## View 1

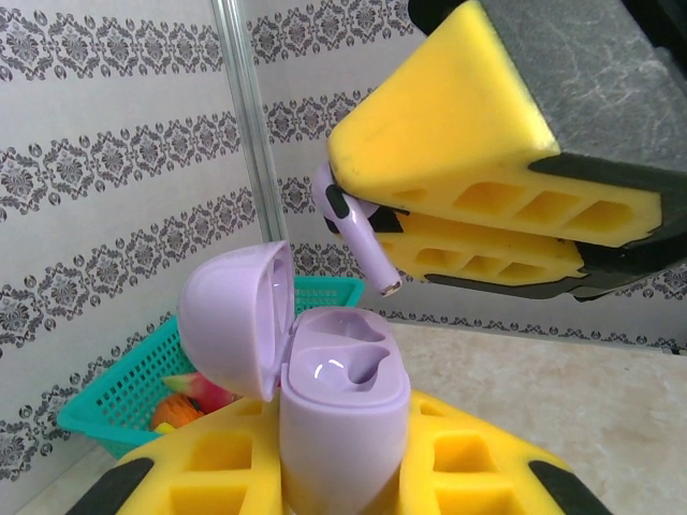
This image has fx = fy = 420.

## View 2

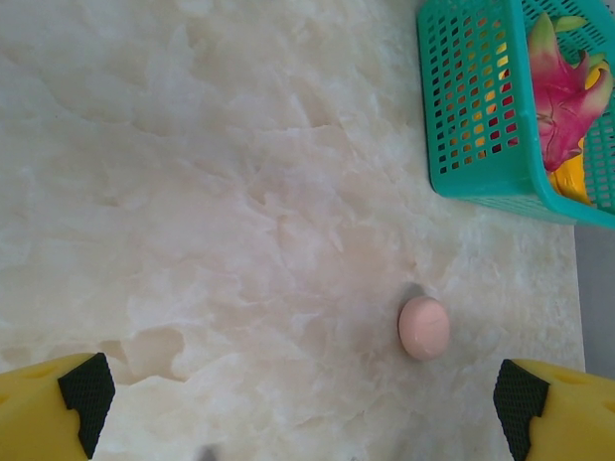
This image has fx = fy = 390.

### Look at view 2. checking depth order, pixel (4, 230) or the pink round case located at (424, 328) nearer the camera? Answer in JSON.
{"value": "pixel (4, 230)"}

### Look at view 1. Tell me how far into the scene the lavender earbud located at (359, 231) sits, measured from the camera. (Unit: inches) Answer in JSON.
{"value_in": 3.3}

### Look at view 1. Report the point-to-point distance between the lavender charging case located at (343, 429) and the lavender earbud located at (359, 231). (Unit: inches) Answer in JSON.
{"value_in": 1.5}

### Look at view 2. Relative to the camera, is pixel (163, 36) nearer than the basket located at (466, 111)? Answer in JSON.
{"value": true}

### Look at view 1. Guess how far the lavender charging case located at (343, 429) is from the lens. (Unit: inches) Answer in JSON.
{"value_in": 2.3}

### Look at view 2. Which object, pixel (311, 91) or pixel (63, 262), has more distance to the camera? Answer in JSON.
{"value": "pixel (311, 91)"}

